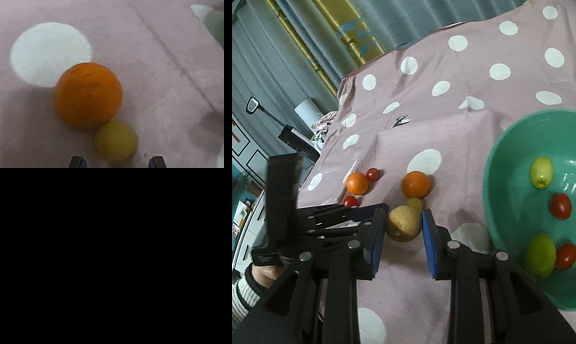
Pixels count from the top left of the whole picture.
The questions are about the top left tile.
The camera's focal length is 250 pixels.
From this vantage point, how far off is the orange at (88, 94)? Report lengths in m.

Approximately 0.14m

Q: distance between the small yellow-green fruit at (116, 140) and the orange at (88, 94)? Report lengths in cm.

Approximately 3cm

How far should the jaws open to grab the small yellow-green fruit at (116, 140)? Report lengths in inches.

Approximately 1in

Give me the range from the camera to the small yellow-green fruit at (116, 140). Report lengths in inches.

Approximately 6in

